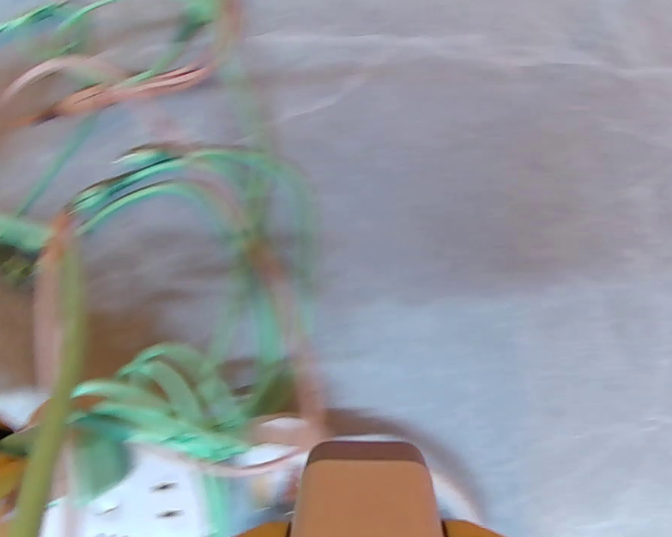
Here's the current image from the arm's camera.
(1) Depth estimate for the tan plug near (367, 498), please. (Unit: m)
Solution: 0.081 m
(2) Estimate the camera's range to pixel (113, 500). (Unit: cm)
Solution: 18.9 cm
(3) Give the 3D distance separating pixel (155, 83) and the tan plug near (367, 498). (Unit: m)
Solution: 0.225 m
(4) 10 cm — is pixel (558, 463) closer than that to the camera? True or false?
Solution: False
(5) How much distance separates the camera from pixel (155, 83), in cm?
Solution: 23.3 cm
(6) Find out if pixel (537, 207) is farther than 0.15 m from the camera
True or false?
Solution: True
